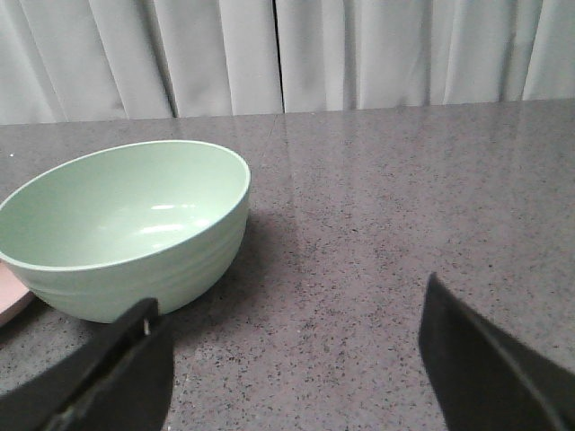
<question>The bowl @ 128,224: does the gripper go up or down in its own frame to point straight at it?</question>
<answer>down</answer>
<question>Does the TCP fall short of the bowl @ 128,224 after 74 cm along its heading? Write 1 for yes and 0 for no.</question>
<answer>0</answer>
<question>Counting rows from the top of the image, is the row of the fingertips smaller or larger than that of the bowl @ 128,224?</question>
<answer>larger</answer>
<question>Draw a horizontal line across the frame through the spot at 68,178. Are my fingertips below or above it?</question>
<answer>below</answer>
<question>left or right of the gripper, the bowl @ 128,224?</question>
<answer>left</answer>
